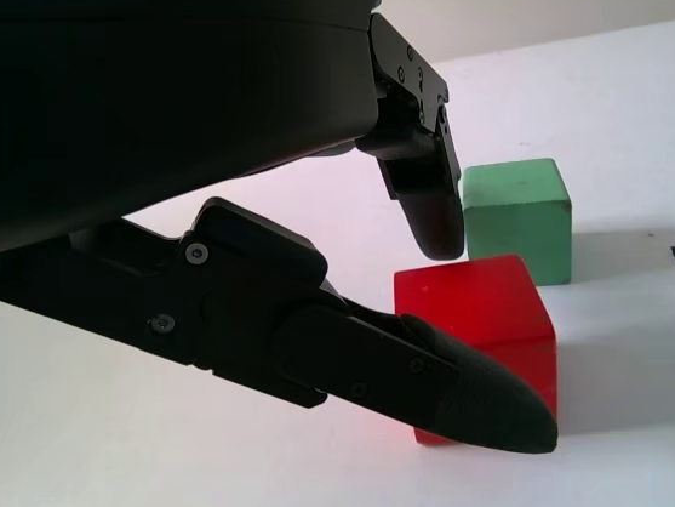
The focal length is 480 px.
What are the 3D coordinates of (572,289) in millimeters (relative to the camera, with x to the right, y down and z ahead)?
(108, 16, 219)

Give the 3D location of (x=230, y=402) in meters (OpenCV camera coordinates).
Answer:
(-0.047, 0.065, 0.211)

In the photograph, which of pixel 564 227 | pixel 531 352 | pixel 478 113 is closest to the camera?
pixel 531 352

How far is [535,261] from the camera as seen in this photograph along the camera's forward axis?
214 millimetres

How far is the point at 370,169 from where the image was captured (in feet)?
1.170

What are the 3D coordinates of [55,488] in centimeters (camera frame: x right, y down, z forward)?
(-11.5, 9.6, 19.6)

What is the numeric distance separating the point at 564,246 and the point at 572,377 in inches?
2.23

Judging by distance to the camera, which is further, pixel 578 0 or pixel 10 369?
pixel 578 0

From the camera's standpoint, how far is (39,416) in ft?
0.755

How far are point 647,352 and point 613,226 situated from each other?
0.085 metres

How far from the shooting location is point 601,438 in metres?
0.162

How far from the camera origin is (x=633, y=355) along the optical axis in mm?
186

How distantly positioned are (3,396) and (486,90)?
16.82 inches

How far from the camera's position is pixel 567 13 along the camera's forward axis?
479 mm

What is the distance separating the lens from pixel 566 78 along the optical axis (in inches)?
16.18

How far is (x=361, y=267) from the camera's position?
0.874ft

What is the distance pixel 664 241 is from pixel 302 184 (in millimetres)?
232

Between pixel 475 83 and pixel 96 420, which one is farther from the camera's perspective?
pixel 475 83

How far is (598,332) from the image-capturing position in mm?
198

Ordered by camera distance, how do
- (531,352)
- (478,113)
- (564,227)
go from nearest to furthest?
(531,352), (564,227), (478,113)

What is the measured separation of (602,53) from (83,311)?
0.503 m

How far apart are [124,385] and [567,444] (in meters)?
0.196

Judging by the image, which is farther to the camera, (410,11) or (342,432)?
(410,11)
